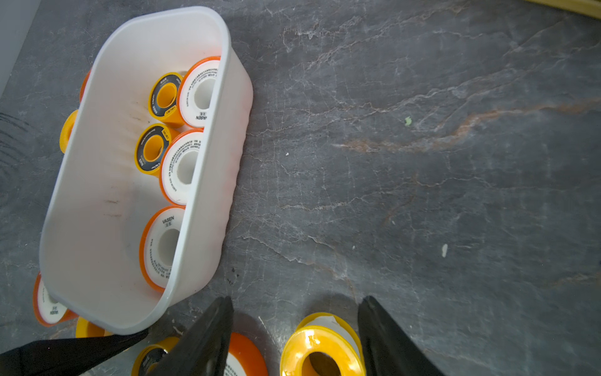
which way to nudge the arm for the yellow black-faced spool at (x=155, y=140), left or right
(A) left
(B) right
(A) left
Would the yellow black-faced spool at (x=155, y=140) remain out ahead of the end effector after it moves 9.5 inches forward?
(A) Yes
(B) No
(B) No
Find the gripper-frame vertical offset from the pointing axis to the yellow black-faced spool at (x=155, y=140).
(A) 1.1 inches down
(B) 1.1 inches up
(B) 1.1 inches up
